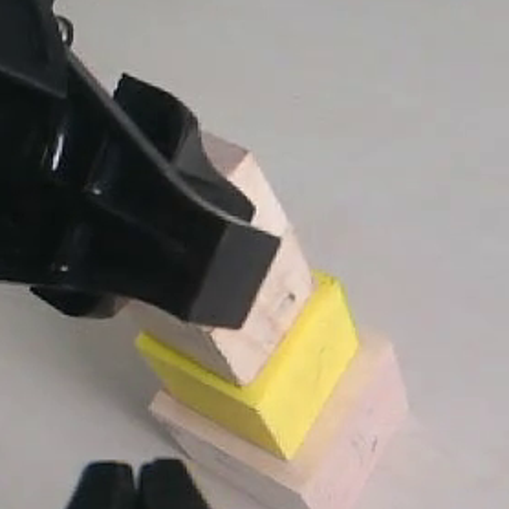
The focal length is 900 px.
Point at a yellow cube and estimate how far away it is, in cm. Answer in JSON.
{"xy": [271, 412], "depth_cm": 34.3}
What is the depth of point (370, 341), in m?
0.392
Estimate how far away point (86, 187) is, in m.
0.226
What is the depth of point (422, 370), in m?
0.461
